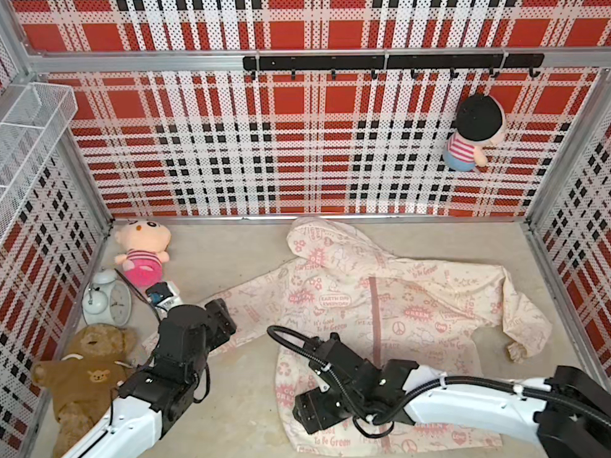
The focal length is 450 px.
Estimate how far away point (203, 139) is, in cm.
109.5
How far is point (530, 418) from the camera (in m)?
0.470
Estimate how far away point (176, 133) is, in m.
1.075
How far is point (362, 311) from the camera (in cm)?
102.2
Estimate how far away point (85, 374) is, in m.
0.874
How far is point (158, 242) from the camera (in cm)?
110.5
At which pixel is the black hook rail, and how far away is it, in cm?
(495, 62), 89.9 cm
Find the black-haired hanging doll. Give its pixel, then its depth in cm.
(481, 116), 93.9 cm
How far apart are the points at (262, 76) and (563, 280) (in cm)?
89.4
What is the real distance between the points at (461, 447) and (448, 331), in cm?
24.5
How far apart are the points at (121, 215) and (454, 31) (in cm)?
94.9
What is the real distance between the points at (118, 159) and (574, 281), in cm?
116.4
